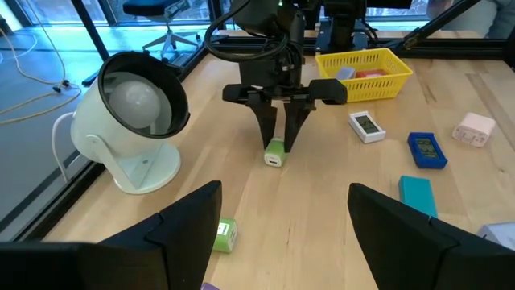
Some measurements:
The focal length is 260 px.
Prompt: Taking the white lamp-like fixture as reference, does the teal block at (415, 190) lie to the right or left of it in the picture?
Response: right

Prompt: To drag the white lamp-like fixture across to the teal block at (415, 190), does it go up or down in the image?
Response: down

